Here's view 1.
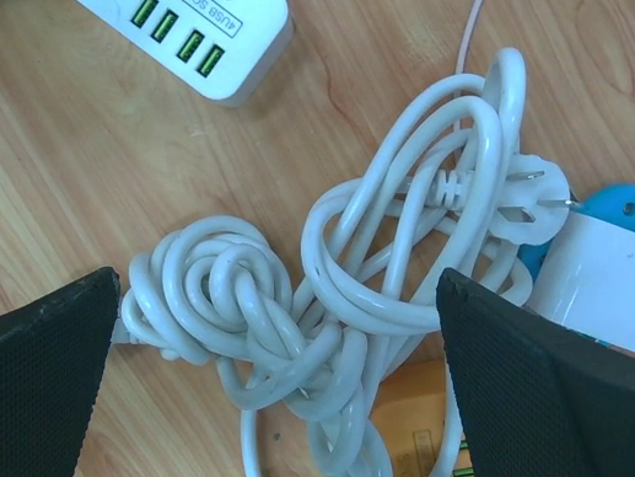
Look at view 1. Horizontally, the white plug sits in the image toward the right.
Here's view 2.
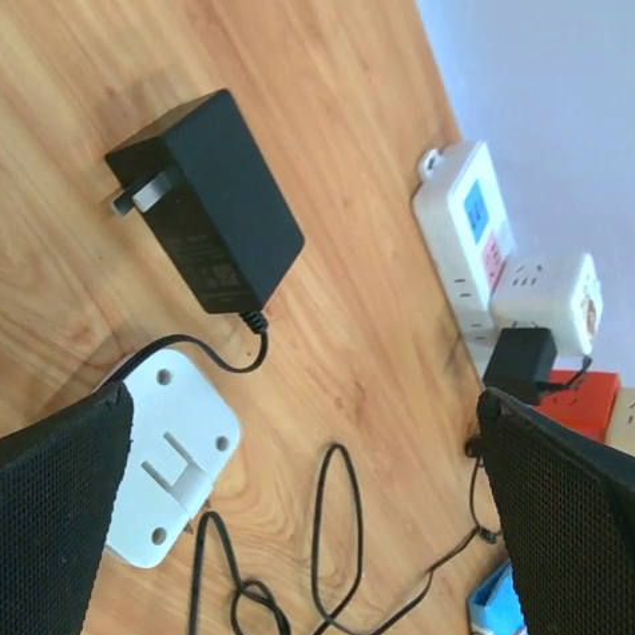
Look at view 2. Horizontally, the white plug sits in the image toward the left.
